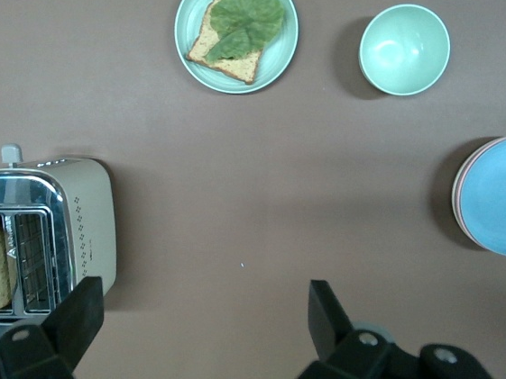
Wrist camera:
Q: How far sideways must you move the gripper to be aligned with the toaster, in centimeters? No need to be exact. Tell me briefly.
A: 22 cm to the left.
Q: 60 cm forward along the gripper axis — would that still leave it short of the toaster? Yes or no?
A: no
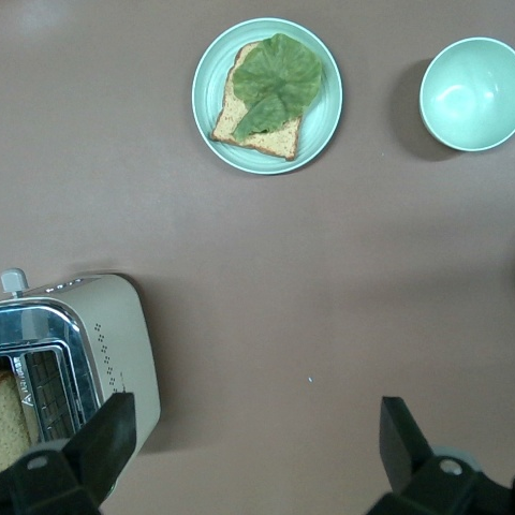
Q: How far sideways must you move the gripper to be aligned with the toaster, in centimeters? No need to be exact. Tell me briefly.
A: 22 cm to the left.
Q: 13 cm forward along the gripper axis — would that still leave it short of the toaster? Yes or no?
A: yes
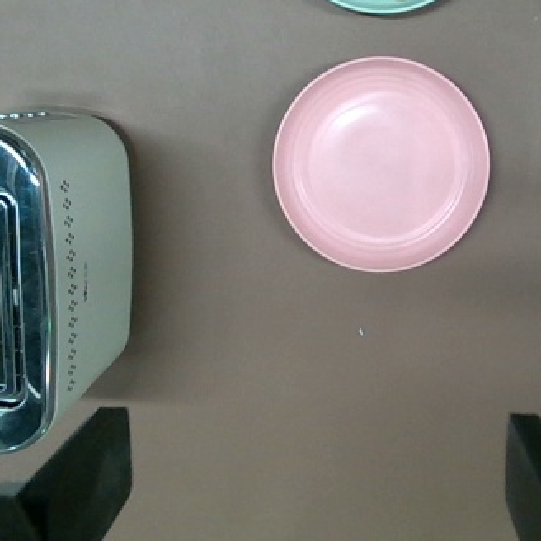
Q: How far sideways must you move the gripper to be aligned with the toaster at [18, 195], in centimeters? No need to be exact. Tell me briefly.
A: 23 cm to the left.
Q: 40 cm forward along the gripper axis — would that still leave it short of the toaster? Yes or no?
A: no
